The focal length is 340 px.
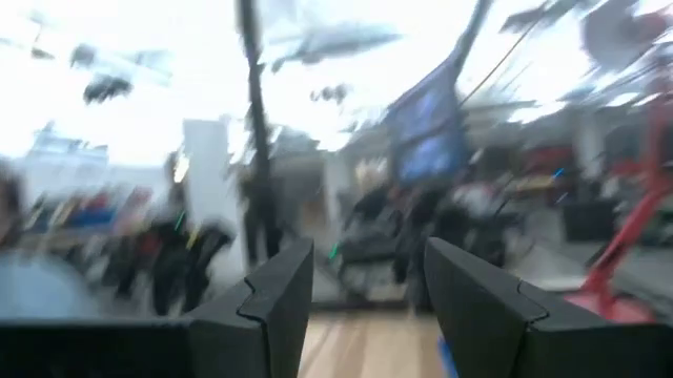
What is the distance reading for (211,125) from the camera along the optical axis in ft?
10.62

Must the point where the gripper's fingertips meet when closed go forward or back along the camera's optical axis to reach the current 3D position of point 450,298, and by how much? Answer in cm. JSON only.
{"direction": "back", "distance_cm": 2.2}

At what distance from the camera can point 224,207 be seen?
3.27 m

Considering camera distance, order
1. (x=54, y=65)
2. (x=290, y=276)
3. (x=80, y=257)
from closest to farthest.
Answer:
(x=290, y=276)
(x=80, y=257)
(x=54, y=65)

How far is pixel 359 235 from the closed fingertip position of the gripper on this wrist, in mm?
1212

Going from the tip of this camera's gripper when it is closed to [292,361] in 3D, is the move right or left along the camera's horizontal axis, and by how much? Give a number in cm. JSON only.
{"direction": "left", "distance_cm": 2.1}

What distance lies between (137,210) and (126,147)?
633mm

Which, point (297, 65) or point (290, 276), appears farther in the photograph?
point (297, 65)

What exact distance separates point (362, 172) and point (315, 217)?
646mm

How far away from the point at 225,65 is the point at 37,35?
1.69 meters

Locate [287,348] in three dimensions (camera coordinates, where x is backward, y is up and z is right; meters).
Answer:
(-0.074, -0.034, -0.011)

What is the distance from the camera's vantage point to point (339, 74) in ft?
10.94

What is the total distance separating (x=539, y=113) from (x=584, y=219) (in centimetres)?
111.3

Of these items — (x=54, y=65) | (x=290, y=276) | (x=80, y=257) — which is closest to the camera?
(x=290, y=276)

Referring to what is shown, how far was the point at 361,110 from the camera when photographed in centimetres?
334.3

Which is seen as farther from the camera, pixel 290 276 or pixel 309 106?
pixel 309 106

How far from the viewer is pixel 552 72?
10.385 feet

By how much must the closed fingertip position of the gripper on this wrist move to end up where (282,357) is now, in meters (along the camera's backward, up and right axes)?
(0.038, -0.016, -0.022)

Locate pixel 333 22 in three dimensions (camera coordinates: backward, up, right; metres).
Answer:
(-3.284, 1.623, -0.040)

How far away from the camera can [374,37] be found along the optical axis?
3288 mm

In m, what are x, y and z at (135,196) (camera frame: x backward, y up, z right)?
(-3.341, -0.059, -1.994)

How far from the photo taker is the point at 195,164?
10.387 ft

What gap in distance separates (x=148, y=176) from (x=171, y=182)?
22.8 cm

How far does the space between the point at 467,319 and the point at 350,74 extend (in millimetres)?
3453

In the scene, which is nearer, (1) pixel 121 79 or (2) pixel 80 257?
(2) pixel 80 257

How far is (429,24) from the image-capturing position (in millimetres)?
3255

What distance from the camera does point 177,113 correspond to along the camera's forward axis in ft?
10.99
